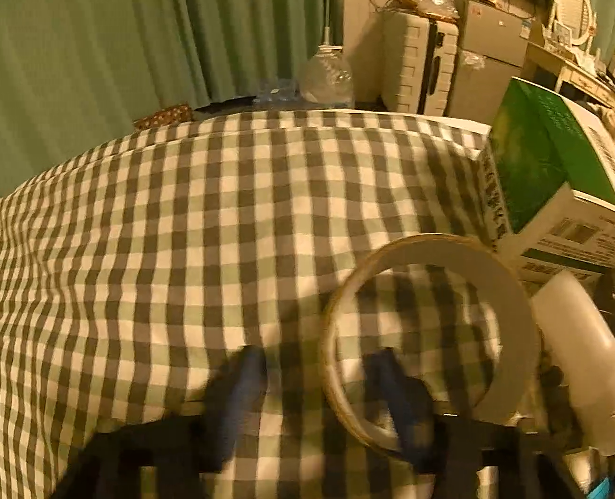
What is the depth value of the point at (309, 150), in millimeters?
The camera is 162mm from the point at (309, 150).
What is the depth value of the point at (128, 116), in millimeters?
The camera is 892mm from the point at (128, 116).
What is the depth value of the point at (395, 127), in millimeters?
The camera is 176mm from the point at (395, 127).
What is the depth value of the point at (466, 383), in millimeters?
The camera is 99mm from the point at (466, 383).
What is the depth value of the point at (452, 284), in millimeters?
The camera is 123mm from the point at (452, 284).
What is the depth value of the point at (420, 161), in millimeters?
The camera is 160mm from the point at (420, 161).
